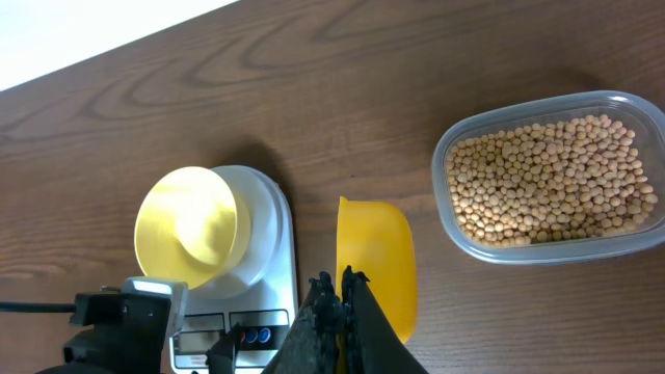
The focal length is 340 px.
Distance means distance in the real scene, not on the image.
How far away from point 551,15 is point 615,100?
0.153 m

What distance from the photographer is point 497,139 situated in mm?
278

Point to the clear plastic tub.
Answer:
[520,252]

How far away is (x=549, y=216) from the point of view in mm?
257

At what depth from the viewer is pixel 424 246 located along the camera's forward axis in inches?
12.94

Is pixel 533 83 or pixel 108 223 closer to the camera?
pixel 533 83

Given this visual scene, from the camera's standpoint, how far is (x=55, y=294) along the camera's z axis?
458 mm

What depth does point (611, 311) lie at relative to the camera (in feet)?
0.894

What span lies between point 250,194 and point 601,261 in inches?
12.82

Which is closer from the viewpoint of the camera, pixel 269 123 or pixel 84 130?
pixel 269 123

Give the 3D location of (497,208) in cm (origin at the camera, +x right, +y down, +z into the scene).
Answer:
(13.3, 1.8, 26.6)

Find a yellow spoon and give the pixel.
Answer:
(376, 264)

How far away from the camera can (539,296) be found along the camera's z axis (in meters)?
0.290

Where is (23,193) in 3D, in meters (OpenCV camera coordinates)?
(-0.485, 0.013, 0.529)

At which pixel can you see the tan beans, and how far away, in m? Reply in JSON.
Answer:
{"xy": [546, 178], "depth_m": 0.261}

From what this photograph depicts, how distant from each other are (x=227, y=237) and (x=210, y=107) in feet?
0.646

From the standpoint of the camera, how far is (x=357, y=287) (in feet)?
0.277

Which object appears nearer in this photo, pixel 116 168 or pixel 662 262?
pixel 662 262

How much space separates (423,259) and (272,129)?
23.0cm

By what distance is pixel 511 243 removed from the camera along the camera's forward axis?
258 millimetres
